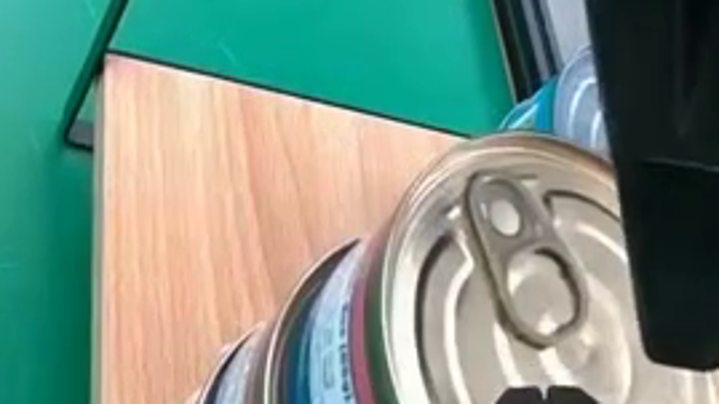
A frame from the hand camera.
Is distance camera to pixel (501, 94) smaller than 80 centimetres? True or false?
True.
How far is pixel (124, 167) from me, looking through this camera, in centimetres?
It's about 27 centimetres away.
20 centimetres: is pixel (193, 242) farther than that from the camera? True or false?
True.
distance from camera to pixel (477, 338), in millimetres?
138 millimetres.
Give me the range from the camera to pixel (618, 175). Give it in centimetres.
That's 12 centimetres.
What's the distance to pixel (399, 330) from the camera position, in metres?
0.13 metres, roughly.
